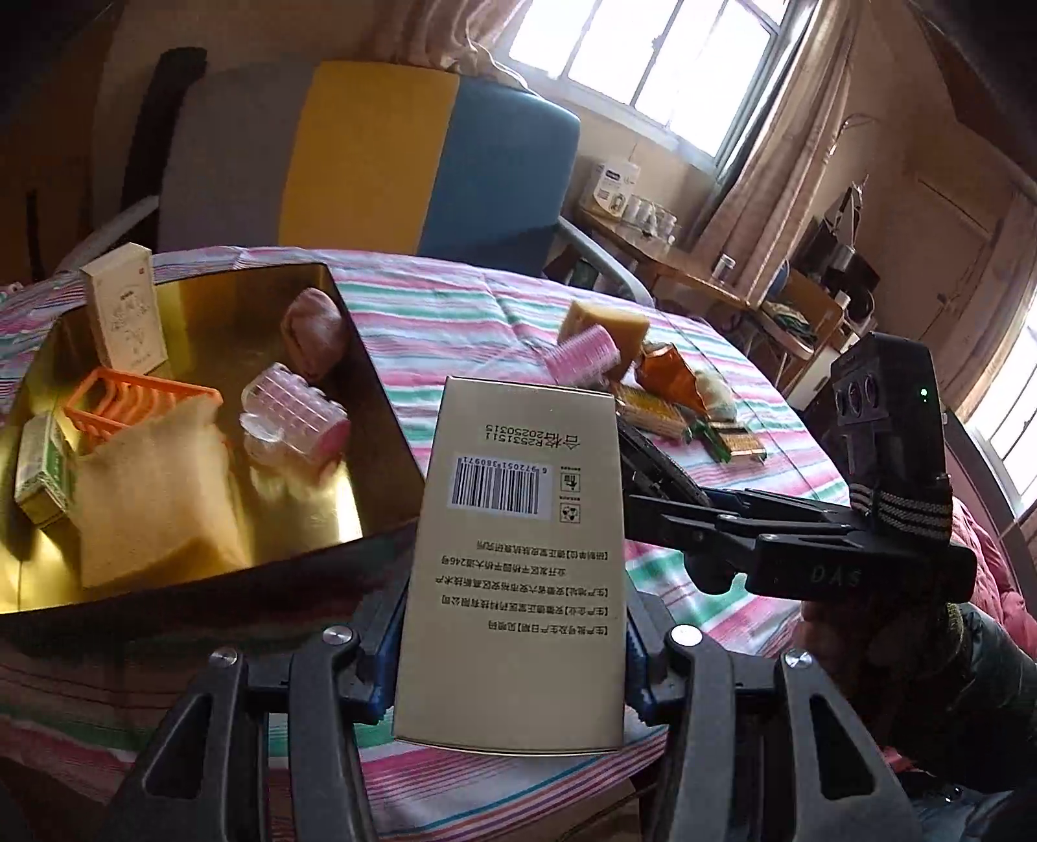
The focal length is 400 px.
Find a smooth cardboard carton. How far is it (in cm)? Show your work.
Pixel: (518, 557)
Opposite edges: (412, 559), (627, 578)
Apparent size = √((627 − 412)² + (578 − 559)²) = 216 px
Physical size ≈ 4.9 cm
Distance from the camera = focal length × physical size / apparent size = 400 × 4.9 / 216 = 9.1 cm
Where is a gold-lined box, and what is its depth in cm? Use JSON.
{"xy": [363, 363], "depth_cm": 22.6}
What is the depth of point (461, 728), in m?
0.067
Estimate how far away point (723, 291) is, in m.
1.063
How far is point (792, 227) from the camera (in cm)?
116.5
